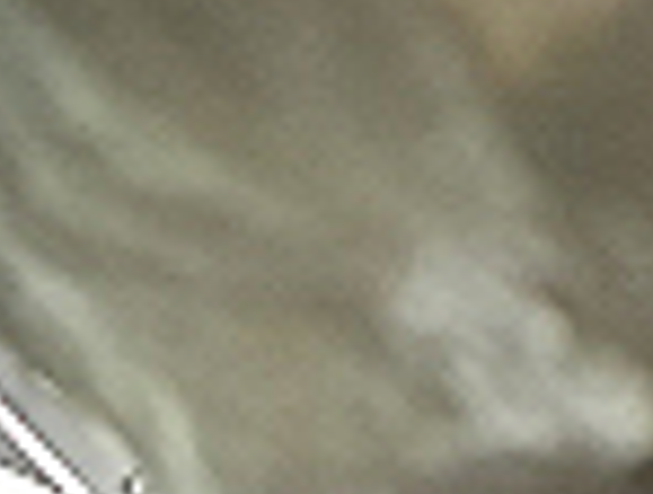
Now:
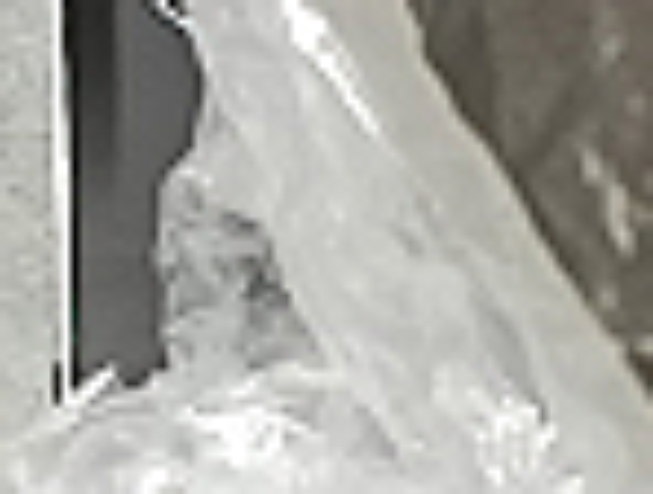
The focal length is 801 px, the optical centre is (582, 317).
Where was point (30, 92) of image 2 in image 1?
out of view
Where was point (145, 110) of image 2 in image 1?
out of view
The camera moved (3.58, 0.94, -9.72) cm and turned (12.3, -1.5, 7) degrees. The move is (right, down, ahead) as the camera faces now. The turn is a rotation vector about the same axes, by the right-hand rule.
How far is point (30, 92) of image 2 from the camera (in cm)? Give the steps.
Same point in image 1: out of view, so can't triangulate
Estimated depth ≈ 53.8 cm
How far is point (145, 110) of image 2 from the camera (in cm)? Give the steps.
Same point in image 1: out of view, so can't triangulate
Estimated depth ≈ 29.7 cm
